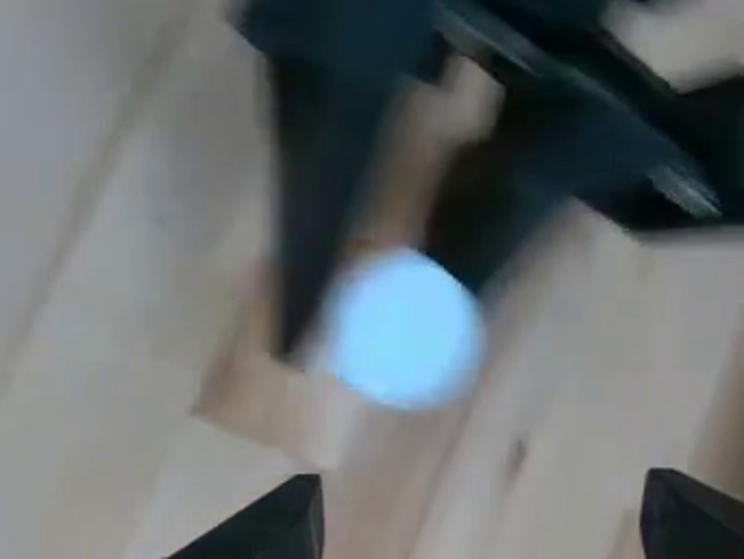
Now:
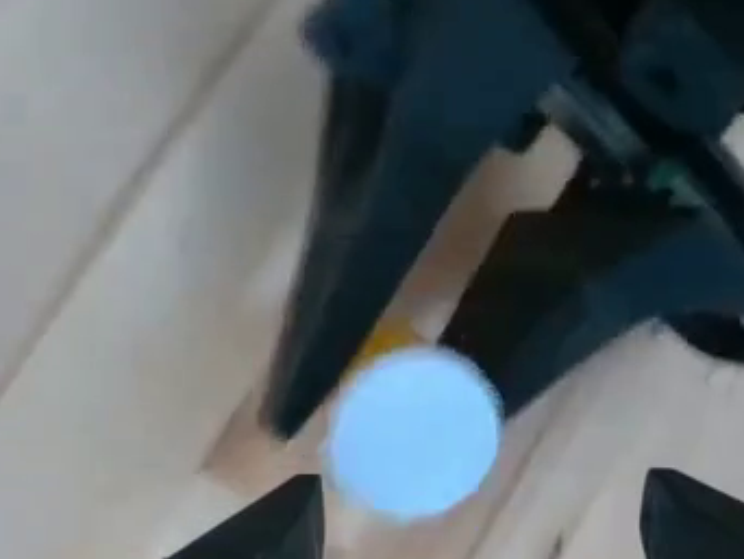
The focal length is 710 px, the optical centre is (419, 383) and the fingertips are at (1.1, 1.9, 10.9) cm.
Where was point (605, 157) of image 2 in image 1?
[513, 69]
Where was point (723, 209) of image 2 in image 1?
[621, 93]
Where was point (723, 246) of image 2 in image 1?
[630, 125]
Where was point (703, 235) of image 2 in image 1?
[611, 119]
